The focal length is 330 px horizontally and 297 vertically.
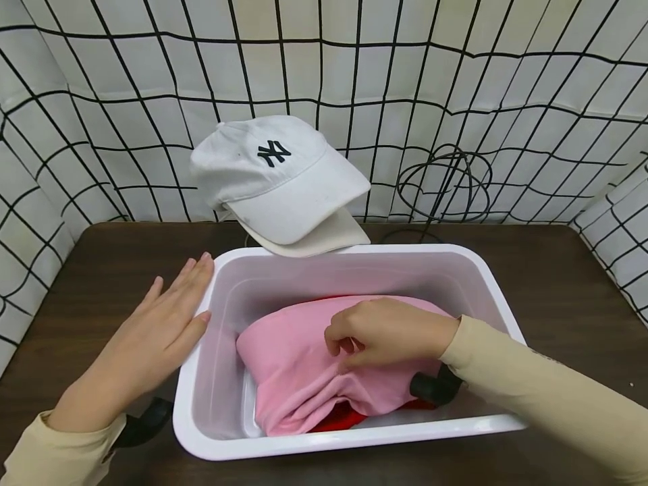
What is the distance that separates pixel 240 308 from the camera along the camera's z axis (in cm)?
44.8

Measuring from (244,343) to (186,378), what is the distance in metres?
0.133

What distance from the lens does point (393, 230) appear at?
668mm

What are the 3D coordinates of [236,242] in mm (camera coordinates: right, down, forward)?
(-166, -2, 644)

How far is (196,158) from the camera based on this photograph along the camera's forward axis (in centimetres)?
44.4

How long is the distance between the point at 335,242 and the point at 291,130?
0.559 feet

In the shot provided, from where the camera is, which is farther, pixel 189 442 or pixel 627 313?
pixel 627 313

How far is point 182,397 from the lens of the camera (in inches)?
11.33

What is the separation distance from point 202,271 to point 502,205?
2.039 feet

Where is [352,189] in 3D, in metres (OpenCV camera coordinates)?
(0.034, -0.069, 0.380)

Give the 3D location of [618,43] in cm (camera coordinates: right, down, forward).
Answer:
(40.1, -30.2, 41.6)

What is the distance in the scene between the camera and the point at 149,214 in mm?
643

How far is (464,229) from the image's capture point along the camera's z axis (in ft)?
2.252

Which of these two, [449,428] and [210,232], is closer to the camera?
[449,428]

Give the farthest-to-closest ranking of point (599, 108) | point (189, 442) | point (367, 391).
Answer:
point (599, 108) → point (367, 391) → point (189, 442)

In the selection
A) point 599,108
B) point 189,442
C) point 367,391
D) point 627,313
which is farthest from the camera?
point 627,313

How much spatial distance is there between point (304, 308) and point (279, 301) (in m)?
0.038

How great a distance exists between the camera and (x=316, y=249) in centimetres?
38.9

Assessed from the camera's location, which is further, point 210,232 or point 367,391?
point 210,232

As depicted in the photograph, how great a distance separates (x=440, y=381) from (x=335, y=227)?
9.16 inches

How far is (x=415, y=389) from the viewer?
0.325 m

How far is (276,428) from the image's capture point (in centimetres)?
34.9

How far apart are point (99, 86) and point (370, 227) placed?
19.16 inches
